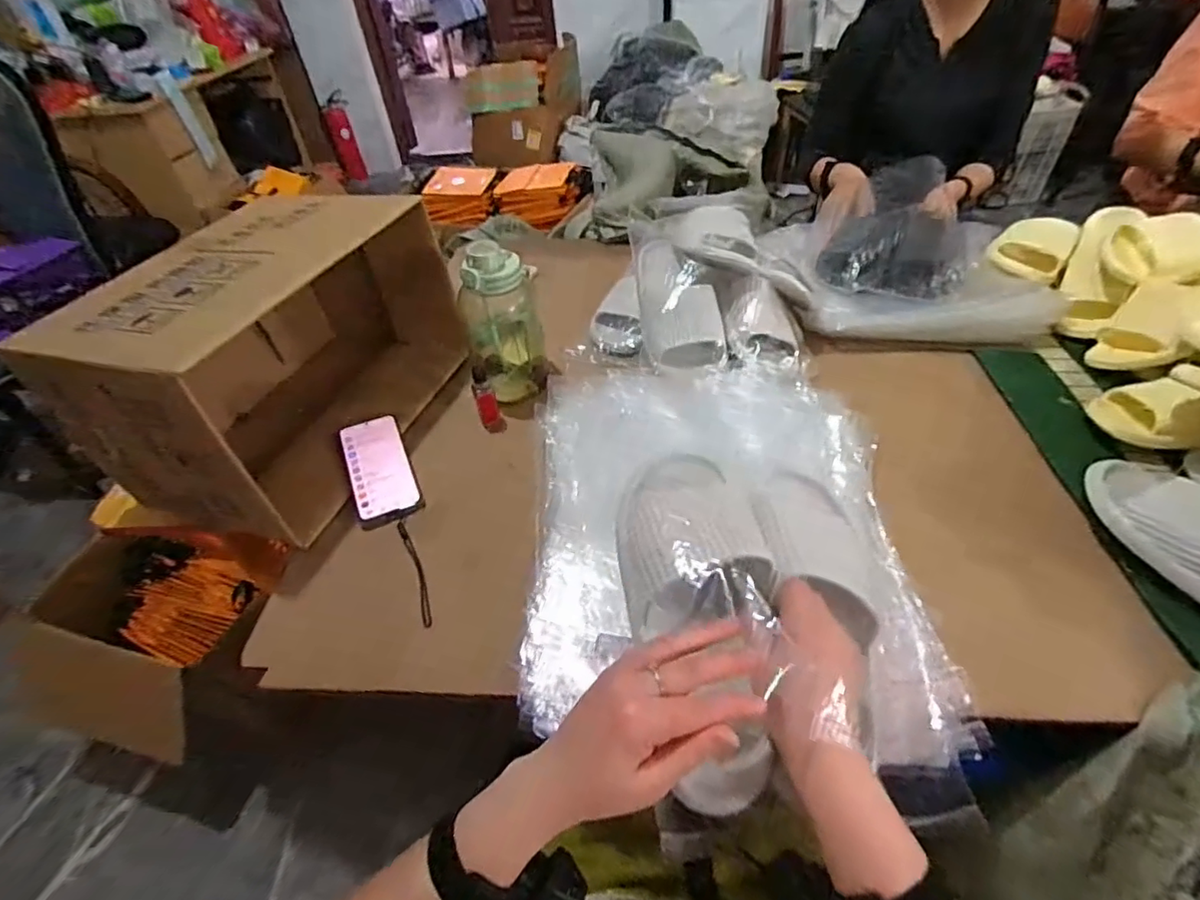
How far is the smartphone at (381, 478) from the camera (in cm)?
72.2
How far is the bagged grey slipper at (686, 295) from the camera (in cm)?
84.3
